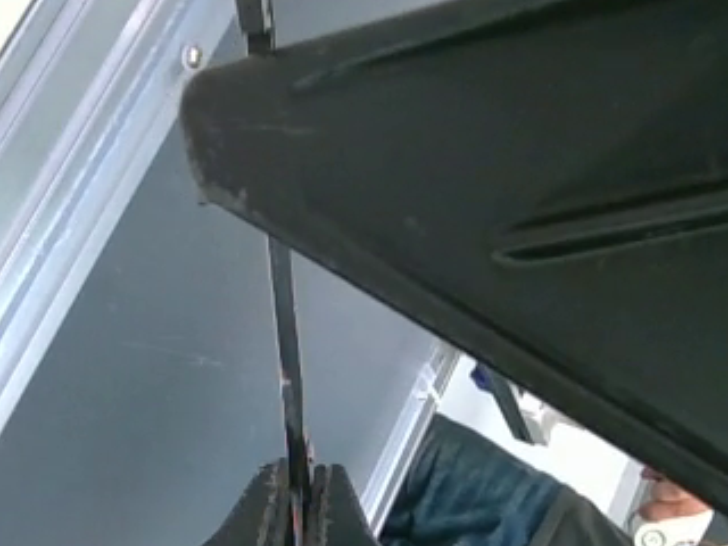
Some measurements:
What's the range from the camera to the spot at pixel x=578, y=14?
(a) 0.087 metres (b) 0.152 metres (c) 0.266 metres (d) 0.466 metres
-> (a) 0.087 metres
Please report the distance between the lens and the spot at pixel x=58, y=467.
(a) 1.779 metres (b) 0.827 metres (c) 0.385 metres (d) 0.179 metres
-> (c) 0.385 metres
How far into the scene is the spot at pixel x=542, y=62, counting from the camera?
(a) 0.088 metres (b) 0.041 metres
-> (a) 0.088 metres
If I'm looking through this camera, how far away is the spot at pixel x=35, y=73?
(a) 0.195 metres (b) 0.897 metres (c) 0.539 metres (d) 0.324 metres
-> (d) 0.324 metres
